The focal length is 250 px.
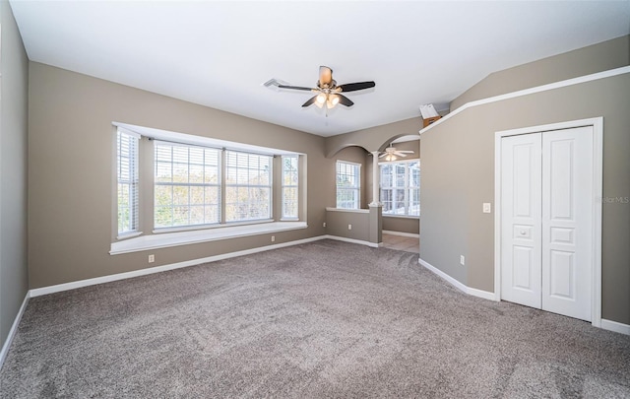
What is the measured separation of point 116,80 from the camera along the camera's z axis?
3.59 m

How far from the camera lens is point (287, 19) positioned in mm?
2326

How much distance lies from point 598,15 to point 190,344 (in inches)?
187

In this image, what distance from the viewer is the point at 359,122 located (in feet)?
18.6

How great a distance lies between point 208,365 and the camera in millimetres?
1915

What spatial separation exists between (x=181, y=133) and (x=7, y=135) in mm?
2265

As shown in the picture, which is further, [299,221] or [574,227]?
[299,221]

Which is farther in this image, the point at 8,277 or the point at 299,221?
the point at 299,221

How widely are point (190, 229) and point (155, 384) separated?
3.63 meters

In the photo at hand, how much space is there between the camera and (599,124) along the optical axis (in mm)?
2447

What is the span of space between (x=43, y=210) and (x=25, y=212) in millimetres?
237

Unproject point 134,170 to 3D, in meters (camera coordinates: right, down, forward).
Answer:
(-3.12, -0.49, 4.30)

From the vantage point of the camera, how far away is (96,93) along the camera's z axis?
3510 millimetres

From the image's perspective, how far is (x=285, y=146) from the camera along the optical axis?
6027mm

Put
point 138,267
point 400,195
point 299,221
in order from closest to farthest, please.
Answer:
point 138,267, point 299,221, point 400,195

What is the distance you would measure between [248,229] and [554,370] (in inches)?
202

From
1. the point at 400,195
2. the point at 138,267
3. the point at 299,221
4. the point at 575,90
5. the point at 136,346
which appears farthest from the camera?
the point at 400,195

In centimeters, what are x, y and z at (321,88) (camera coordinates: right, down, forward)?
(8, -137, 307)

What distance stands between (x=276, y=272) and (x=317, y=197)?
3.08 metres

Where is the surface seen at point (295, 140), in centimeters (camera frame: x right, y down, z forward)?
(-48, -148, 625)

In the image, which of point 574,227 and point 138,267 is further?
point 138,267

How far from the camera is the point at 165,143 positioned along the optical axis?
184 inches

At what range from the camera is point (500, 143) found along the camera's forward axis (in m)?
3.04
